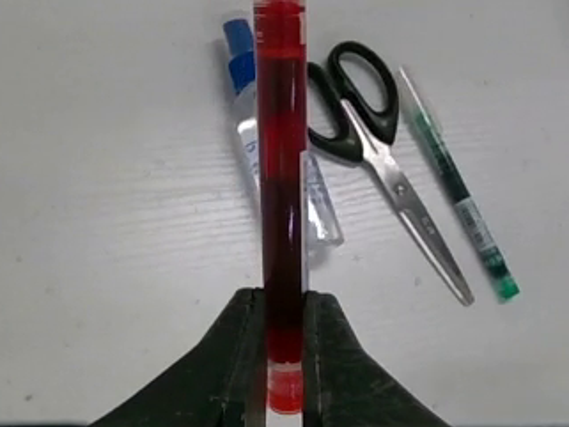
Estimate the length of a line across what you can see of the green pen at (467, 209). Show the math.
Actual size ≈ 13.9 cm
Endpoints: (398, 74), (513, 298)
Size in pixels = √((513 − 398)² + (298 − 74)²) = 252 px
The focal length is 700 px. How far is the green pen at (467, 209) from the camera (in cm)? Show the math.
Depth = focal length × actual size / size in pixels = 700 × 13.9 / 252 = 38.6 cm
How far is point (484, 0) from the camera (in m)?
0.423
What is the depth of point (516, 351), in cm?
37.1
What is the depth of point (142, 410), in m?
0.083
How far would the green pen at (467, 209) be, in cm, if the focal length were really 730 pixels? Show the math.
Depth = focal length × actual size / size in pixels = 730 × 13.9 / 252 = 40.3 cm
